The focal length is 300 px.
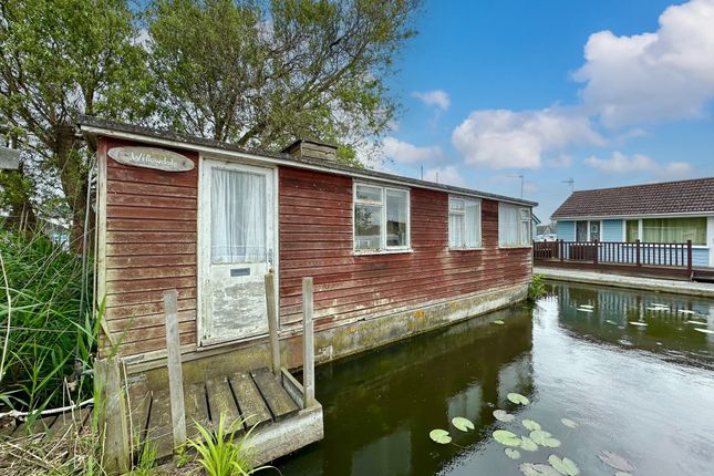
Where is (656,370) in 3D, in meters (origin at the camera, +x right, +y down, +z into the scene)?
(4.29, 1.89, 4.27)

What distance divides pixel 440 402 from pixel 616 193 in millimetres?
17485

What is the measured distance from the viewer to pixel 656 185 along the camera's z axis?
1412 cm

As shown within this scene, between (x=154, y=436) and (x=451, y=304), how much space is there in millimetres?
5782

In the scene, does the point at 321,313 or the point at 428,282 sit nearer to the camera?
the point at 321,313

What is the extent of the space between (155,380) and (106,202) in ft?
6.09

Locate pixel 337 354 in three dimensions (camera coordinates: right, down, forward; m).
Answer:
(-0.31, 1.85, 4.73)

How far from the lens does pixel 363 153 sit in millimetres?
11273

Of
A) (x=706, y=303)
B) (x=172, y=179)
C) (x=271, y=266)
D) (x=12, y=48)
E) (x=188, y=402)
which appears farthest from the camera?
(x=706, y=303)

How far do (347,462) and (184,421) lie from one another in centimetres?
137

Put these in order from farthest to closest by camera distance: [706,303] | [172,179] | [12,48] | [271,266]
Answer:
[706,303] > [12,48] > [271,266] > [172,179]

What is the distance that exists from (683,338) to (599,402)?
387cm

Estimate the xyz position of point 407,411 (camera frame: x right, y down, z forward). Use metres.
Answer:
(0.57, 1.94, 3.35)

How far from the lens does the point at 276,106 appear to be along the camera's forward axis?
920 centimetres

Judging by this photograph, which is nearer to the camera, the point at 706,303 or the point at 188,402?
the point at 188,402

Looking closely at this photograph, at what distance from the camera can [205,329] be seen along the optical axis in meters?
3.38

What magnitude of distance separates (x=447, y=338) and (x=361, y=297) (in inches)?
83.0

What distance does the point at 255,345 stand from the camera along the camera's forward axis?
3711mm

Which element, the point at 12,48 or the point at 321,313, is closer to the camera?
the point at 321,313

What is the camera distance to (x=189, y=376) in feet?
10.8

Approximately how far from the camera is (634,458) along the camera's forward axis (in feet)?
8.35

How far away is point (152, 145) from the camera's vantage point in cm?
310

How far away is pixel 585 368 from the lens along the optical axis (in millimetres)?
4402
